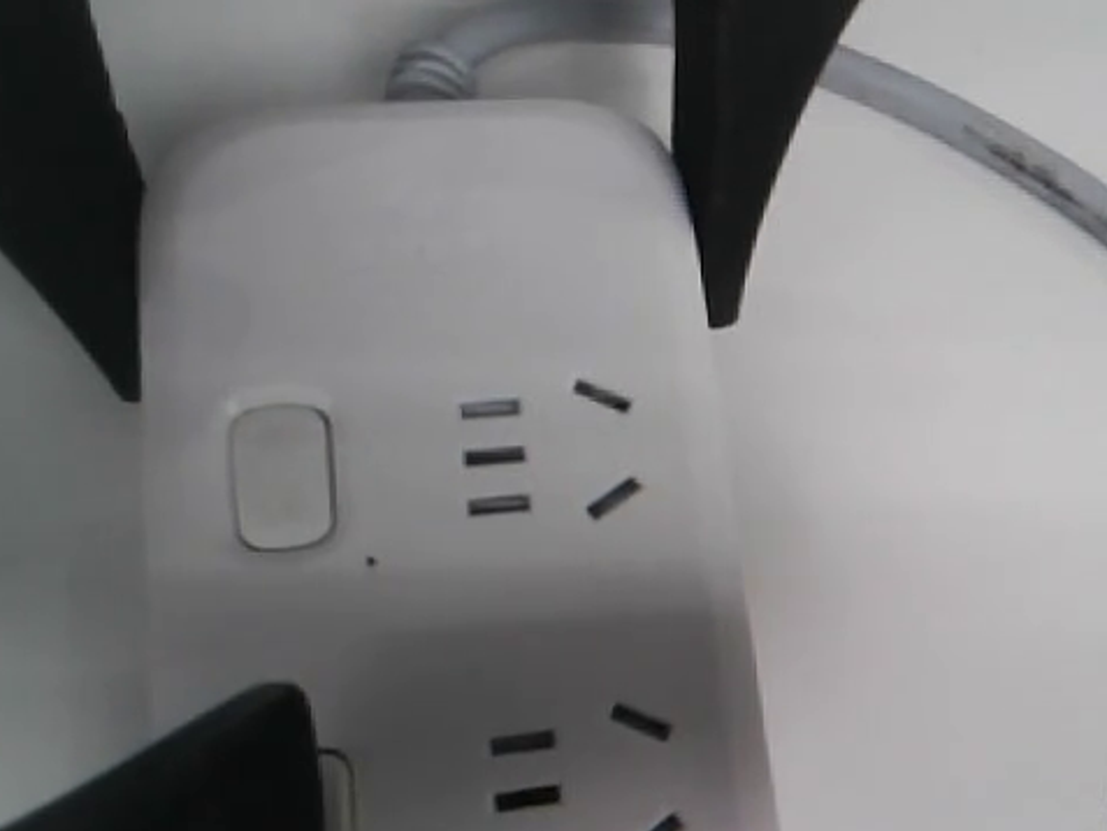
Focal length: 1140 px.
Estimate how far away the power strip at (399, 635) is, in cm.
13.0
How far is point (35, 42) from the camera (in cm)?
12.3
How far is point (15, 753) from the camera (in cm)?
15.1
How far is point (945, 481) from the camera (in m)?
0.182
